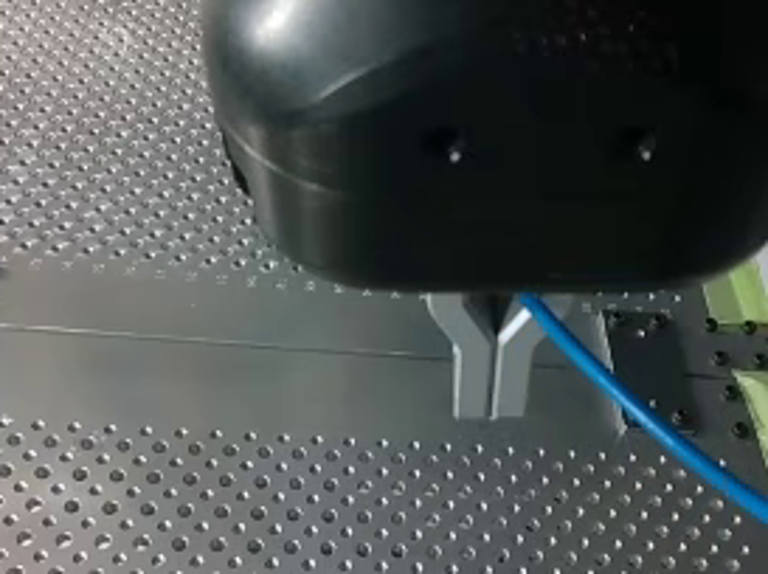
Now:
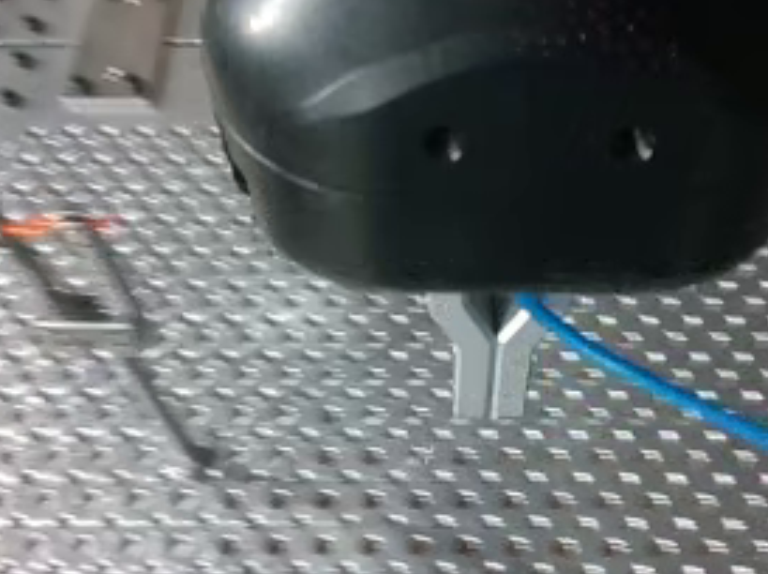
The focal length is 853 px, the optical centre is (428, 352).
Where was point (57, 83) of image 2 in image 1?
out of view
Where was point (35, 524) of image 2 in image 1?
out of view
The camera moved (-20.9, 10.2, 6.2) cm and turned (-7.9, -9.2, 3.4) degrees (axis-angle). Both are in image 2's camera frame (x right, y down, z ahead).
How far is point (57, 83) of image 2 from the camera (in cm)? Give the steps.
Match in image 1: out of view, so can't triangulate
Depth by eye ≈ 49.2 cm
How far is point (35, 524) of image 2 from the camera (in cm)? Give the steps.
Match in image 1: out of view, so can't triangulate
Depth by eye ≈ 36.4 cm
